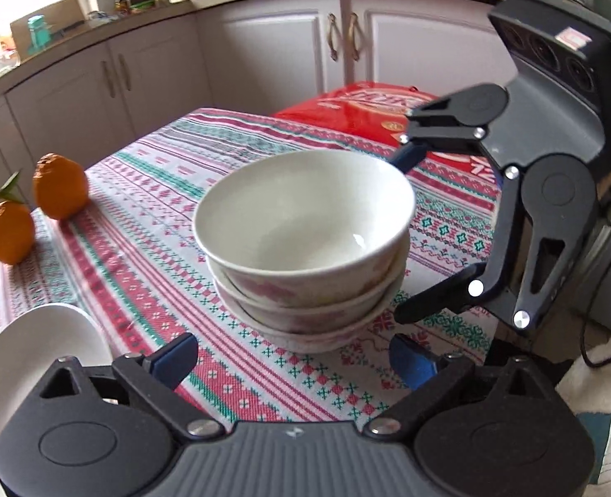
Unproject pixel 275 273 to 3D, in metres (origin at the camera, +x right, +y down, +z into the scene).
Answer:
(-0.011, 0.009, 0.110)

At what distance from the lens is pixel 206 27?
908 mm

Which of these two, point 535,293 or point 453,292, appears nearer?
point 535,293

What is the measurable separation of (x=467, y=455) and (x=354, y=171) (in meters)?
0.166

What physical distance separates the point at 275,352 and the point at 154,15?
3.748 ft

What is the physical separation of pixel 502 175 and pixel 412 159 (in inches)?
2.87

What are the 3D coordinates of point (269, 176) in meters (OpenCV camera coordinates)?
(-0.023, -0.046, 0.193)

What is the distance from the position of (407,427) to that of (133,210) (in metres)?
0.356

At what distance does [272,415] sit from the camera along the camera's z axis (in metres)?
0.159

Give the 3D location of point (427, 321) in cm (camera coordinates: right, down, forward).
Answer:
(8.4, 4.9, 19.7)

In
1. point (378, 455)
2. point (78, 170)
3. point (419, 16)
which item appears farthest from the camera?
point (419, 16)

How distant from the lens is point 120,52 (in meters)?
0.741

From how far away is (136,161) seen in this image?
0.423 meters

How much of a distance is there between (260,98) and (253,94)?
0.041 m

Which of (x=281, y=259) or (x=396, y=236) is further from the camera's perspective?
(x=281, y=259)

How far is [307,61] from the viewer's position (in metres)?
0.810

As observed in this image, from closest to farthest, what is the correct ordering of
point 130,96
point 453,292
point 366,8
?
point 453,292, point 366,8, point 130,96

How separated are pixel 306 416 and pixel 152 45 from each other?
118.6 centimetres

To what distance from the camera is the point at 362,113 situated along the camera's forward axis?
0.493 meters

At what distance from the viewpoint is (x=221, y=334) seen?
0.200 m

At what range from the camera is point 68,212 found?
0.314 m

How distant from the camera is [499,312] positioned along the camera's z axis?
0.113 metres

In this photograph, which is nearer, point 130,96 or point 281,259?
point 281,259
